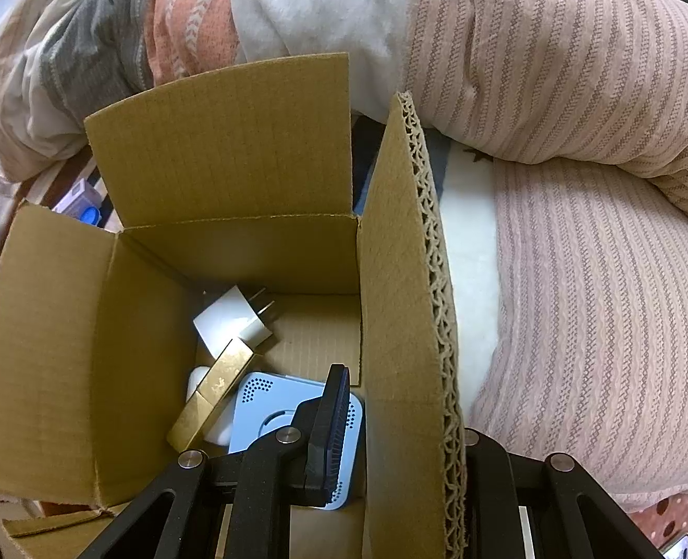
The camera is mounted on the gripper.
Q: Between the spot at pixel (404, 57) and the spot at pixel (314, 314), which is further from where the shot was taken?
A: The spot at pixel (314, 314) is the farther one.
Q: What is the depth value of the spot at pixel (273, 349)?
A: 22.5 centimeters or so.
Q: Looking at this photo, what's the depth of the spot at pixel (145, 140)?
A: About 11.3 centimeters from the camera.
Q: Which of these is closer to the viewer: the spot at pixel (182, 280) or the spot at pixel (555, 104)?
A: Closer: the spot at pixel (555, 104)
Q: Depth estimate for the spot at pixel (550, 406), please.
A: Close to 14.3 centimeters.
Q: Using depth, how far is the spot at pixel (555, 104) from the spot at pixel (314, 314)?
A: My estimate is 22.5 centimeters.
